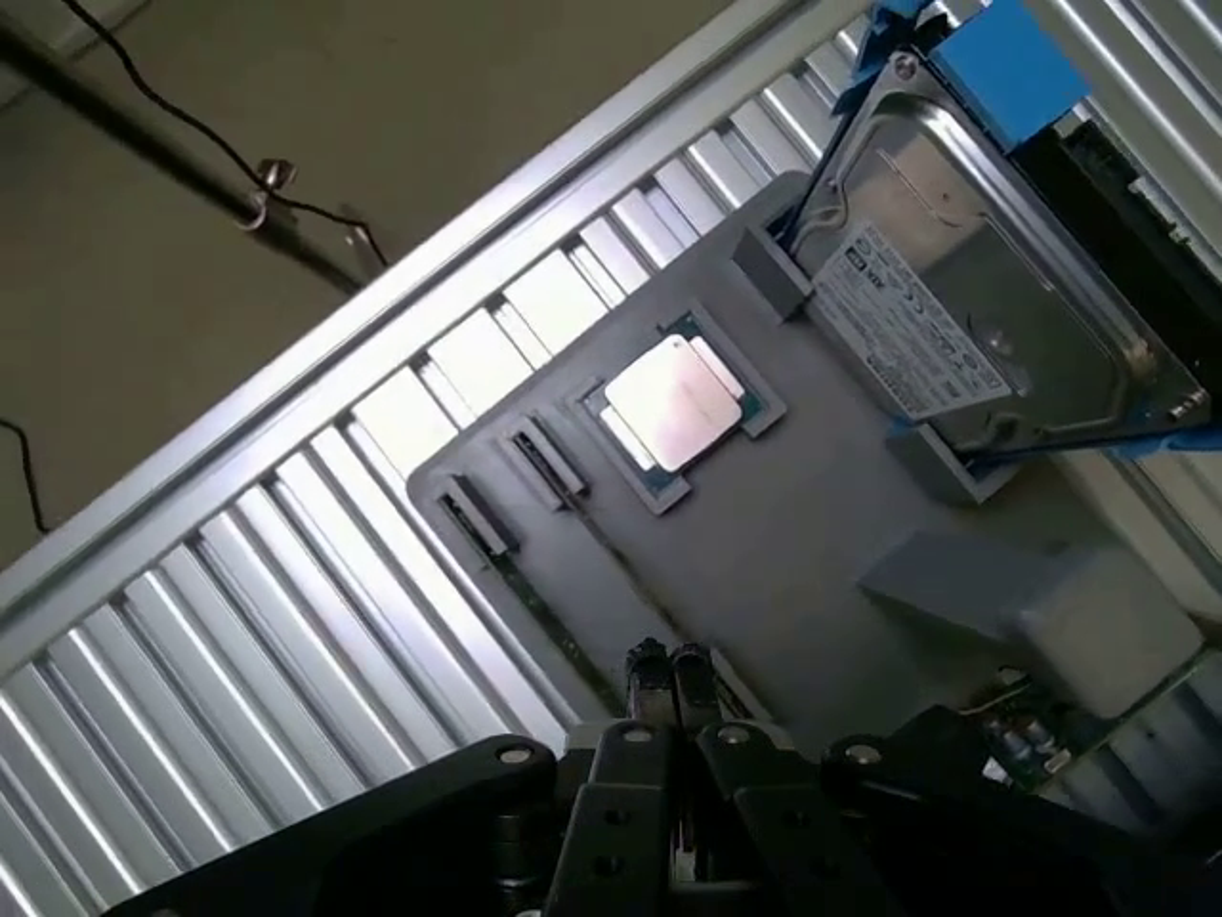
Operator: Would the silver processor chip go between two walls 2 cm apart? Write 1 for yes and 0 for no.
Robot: 0
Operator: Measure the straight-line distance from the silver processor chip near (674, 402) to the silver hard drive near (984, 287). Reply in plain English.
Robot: It's about 12.5 cm.
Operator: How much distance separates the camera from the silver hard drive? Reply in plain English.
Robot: Estimated at 17.6 cm.
